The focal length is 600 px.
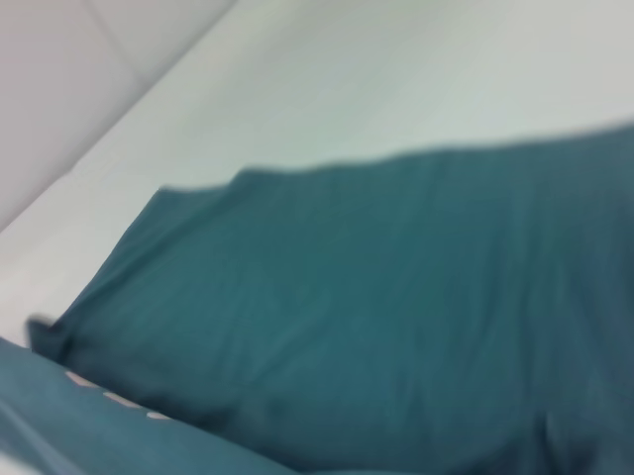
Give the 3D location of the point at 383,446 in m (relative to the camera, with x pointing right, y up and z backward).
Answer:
(0.032, -0.108, -0.313)

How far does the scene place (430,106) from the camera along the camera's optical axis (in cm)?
53.2

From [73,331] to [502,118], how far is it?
1.369ft

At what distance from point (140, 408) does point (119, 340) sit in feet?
0.32

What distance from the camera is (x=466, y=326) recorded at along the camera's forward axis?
1.127 ft

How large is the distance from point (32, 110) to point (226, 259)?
600 mm

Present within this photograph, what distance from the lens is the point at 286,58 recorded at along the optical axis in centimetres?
81.5

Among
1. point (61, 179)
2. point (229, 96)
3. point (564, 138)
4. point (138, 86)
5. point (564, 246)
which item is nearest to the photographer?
point (564, 246)

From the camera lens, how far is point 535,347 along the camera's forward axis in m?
0.31

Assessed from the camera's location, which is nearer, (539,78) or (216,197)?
(539,78)

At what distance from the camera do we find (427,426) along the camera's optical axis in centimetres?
31.1

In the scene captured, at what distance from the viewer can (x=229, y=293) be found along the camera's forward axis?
0.48 metres

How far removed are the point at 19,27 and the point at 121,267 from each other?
0.54 meters

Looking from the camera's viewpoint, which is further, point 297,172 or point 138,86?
point 138,86

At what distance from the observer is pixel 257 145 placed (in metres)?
0.66

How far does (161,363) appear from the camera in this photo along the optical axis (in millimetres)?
458

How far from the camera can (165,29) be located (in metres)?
1.11

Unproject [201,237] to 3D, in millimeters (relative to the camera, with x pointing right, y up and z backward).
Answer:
(-115, 1, -569)

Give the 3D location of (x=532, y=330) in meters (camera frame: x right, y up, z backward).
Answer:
(0.112, -0.049, -0.322)

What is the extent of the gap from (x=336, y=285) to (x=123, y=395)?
18.4 centimetres

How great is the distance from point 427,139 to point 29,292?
48.5 centimetres

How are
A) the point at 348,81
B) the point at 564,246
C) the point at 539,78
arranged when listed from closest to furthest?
the point at 564,246 → the point at 539,78 → the point at 348,81

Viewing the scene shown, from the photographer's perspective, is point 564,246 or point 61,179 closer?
point 564,246
